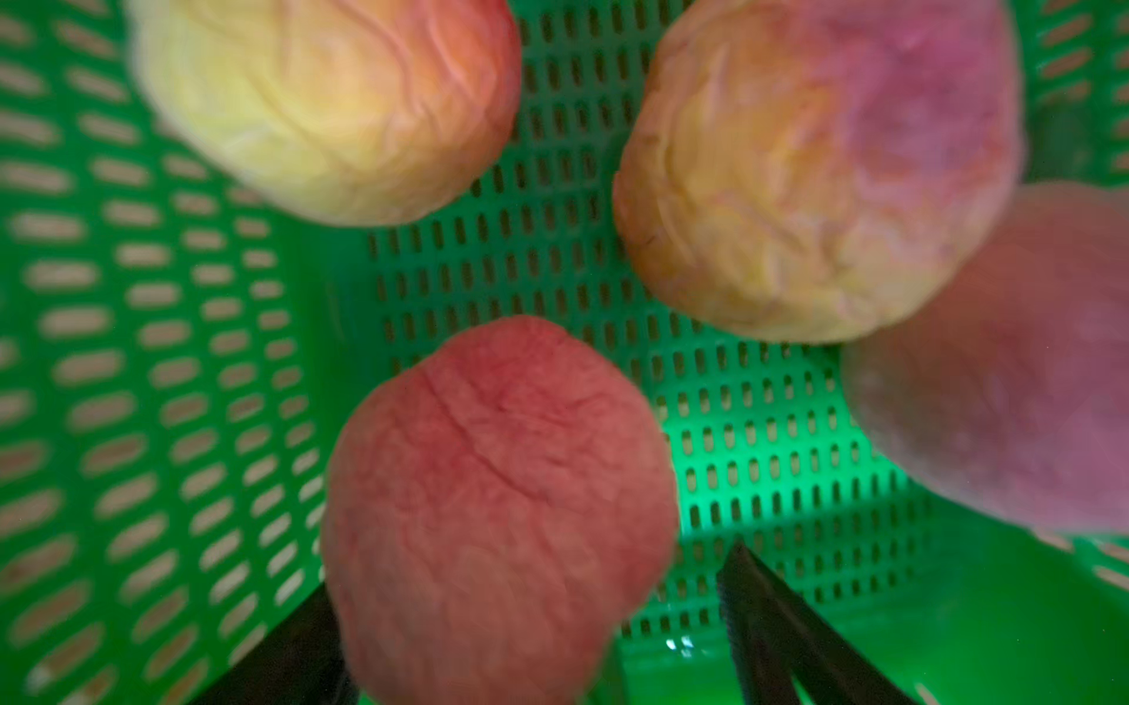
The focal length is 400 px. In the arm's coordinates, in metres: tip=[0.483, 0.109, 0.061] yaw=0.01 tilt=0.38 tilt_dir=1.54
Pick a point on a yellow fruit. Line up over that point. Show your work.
Yellow fruit: at (817, 177)
Going straight down, the gripper lands at: (553, 500)
Offset right in the picture ≈ 0.040 m
Offset up in the picture ≈ 0.077 m
Picture right, in the arm's axes = (cos(yaw), sin(yaw)) = (cos(0.01), sin(0.01)) = (1.000, 0.010)
Picture up, in the arm's axes = (-sin(yaw), cos(yaw)) = (-0.010, 1.000)
Move = offset right × picture right + offset up × picture up = 0.040 × (1.000, 0.010) + 0.077 × (-0.010, 1.000) = (0.039, 0.077) m
New position = tip + move = (0.483, 0.109) + (0.039, 0.077) = (0.522, 0.186) m
Length of the move = √(0.039² + 0.077²) = 0.086 m
Lined up before the move (within 0.02 m)? 0.086 ≥ 0.02, so no
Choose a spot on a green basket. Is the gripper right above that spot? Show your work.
Green basket: at (135, 265)
Going straight down, the gripper lands at: (553, 500)
Offset right in the picture ≈ -0.077 m
Offset up in the picture ≈ 0.065 m
Picture right, in the arm's axes = (cos(yaw), sin(yaw)) = (cos(0.01), sin(0.01)) = (1.000, 0.010)
Picture up, in the arm's axes = (-sin(yaw), cos(yaw)) = (-0.010, 1.000)
Move = offset right × picture right + offset up × picture up = -0.077 × (1.000, 0.010) + 0.065 × (-0.010, 1.000) = (-0.078, 0.064) m
New position = tip + move = (0.483, 0.109) + (-0.078, 0.064) = (0.405, 0.173) m
Length of the move = √((-0.078)² + 0.064²) = 0.101 m
Lined up (within 0.02 m)? 0.101 ≥ 0.02, so no
